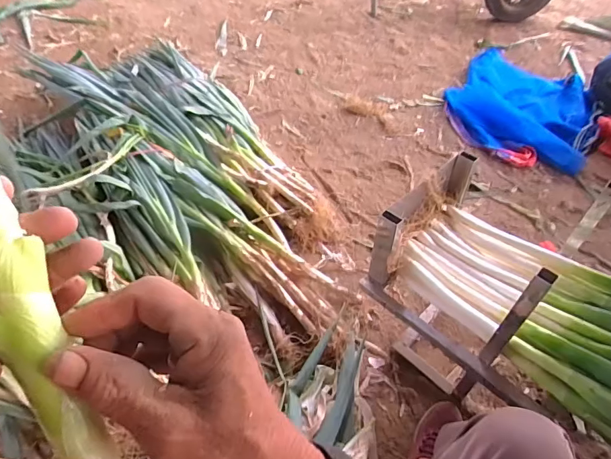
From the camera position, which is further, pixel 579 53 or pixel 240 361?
pixel 579 53

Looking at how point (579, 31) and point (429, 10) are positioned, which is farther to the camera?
point (429, 10)

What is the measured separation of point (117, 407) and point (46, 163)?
1.025 m

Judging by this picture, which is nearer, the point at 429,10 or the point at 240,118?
the point at 240,118

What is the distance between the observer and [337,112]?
142.1 centimetres

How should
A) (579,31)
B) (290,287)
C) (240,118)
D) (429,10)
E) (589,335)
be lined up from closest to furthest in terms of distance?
(589,335), (290,287), (240,118), (579,31), (429,10)

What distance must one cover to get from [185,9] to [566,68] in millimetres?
1559

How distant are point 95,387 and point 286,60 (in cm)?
162.5

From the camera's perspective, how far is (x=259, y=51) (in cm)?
169.2

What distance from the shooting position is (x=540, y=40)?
1.683 m

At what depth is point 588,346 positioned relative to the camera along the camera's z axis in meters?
0.618

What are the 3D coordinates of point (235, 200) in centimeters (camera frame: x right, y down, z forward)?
(-17.4, -7.3, 108.4)

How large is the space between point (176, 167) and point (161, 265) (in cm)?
25.3

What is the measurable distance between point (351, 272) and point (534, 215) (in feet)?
1.679

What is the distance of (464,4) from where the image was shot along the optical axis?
1.950m

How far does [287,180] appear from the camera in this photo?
43.84 inches

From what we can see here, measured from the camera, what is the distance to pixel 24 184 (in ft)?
3.288

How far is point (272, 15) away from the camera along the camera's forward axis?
189.2 centimetres

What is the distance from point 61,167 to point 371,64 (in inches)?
44.19

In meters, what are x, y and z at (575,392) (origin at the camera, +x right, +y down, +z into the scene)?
(0.385, 0.232, 0.597)

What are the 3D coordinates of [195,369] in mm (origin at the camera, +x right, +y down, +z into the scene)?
(-49, 62, 194)

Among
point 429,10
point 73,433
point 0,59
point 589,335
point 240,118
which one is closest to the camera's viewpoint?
point 73,433

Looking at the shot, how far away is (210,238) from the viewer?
997 millimetres
